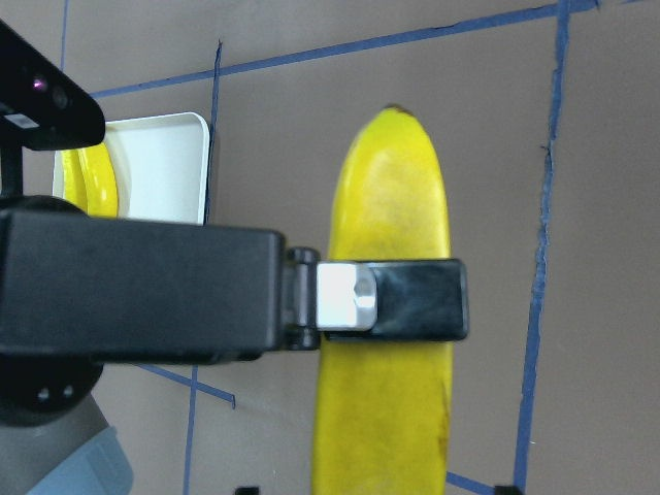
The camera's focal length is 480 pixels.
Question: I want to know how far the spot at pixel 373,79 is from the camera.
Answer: Depth: 47.1 cm.

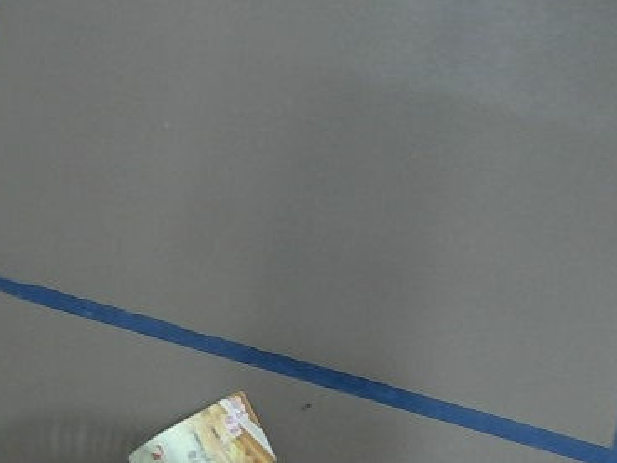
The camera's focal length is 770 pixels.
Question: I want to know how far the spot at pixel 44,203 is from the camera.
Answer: Depth: 43.6 cm.

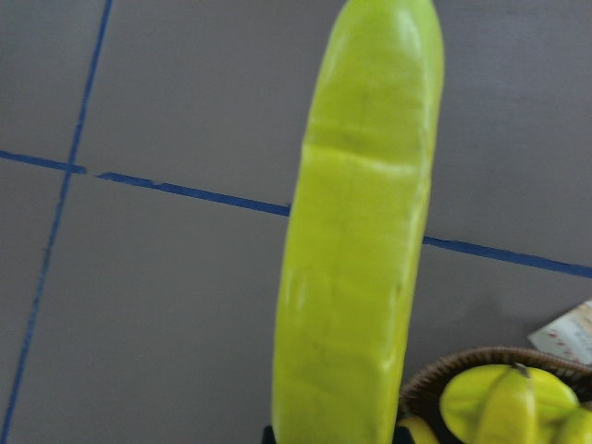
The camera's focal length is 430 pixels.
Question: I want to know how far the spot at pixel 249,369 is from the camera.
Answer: Depth: 46.2 cm.

